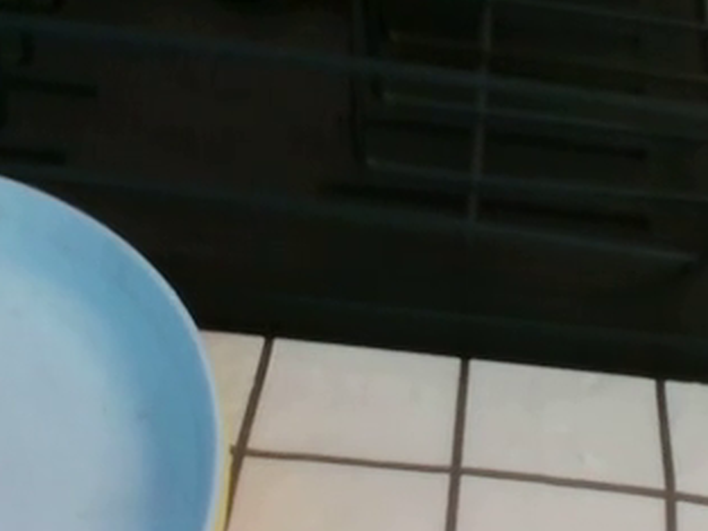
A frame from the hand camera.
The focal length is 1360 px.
what depth is the spot at (x=16, y=477) at
Use inches. Answer: 12.1 in.
I'd like the distance from the camera to the spot at (x=243, y=100). Use inches. Answer: 16.1 in.
What's the camera depth reading for the spot at (x=148, y=236)? Use inches. Answer: 14.3 in.
Tell me if the spot at (x=421, y=450) is nearer to the camera than 18 in. Answer: Yes.
Estimate the distance that separates the spot at (x=528, y=23) and the spot at (x=421, y=450). Use inches. Answer: 7.2 in.
